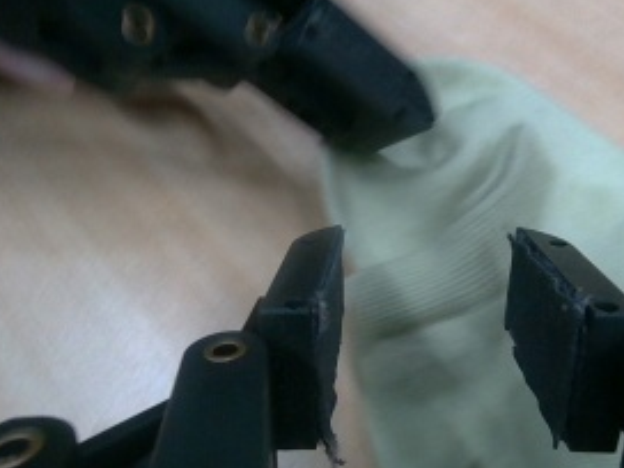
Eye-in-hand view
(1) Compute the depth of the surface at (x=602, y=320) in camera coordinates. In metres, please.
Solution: 0.061 metres
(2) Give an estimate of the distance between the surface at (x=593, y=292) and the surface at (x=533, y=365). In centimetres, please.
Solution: 1.9 centimetres
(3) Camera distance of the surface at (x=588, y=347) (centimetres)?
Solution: 6.3 centimetres
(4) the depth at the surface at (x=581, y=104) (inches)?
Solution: 5.7 inches
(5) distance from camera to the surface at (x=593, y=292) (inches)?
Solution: 2.6 inches
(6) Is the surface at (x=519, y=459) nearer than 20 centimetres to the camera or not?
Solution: Yes
